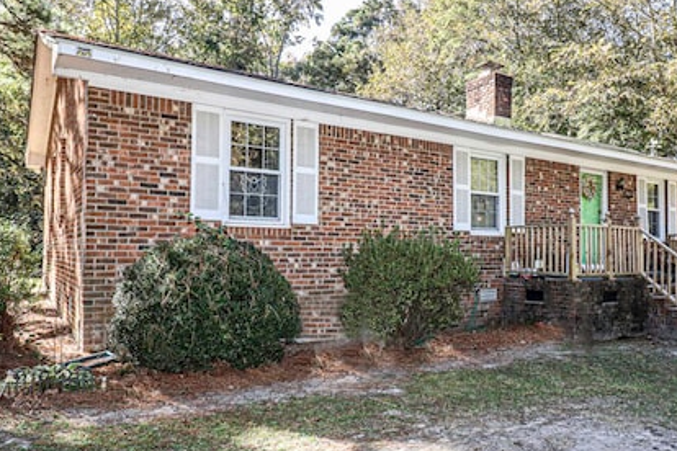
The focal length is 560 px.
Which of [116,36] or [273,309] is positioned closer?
[273,309]

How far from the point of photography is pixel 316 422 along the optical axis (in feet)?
14.8

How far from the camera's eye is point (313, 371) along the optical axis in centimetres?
646

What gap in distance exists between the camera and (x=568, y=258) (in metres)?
8.73

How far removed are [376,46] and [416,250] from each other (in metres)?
25.7

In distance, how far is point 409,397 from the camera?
5.27m

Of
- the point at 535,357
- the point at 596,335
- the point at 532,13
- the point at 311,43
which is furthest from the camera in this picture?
the point at 311,43

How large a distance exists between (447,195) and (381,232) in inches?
68.2

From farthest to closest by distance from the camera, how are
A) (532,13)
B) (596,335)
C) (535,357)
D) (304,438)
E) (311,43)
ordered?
(311,43) → (532,13) → (596,335) → (535,357) → (304,438)

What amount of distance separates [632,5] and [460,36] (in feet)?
23.8

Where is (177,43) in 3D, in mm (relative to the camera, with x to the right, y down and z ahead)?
(-6801, -7813, 25412)

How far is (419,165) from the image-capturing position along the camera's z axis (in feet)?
29.9

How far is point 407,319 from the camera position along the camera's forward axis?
7225 millimetres

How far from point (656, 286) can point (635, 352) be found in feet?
5.01

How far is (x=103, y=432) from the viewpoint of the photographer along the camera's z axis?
172 inches

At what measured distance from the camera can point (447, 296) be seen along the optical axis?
7.08 metres

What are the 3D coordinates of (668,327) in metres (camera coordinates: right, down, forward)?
(5.34, 1.66, 8.39)

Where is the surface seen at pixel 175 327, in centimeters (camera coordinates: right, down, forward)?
(-155, 100, 561)

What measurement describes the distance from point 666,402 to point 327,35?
32285 mm

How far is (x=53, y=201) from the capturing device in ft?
37.4

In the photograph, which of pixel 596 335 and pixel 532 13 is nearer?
pixel 596 335

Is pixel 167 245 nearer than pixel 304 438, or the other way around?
pixel 304 438

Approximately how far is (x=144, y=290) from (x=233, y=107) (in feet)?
9.38
